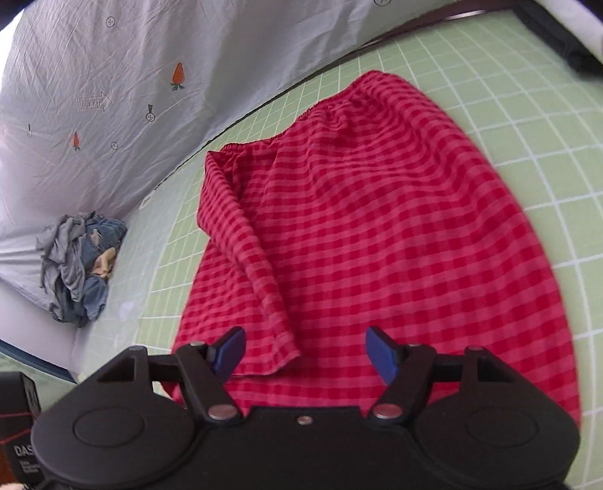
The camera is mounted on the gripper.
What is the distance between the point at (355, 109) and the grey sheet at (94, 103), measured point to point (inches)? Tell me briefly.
~28.0 in
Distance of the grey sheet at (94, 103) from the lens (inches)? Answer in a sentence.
I'd estimate 19.8 in.
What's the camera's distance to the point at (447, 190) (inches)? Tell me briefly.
7.5 in from the camera.
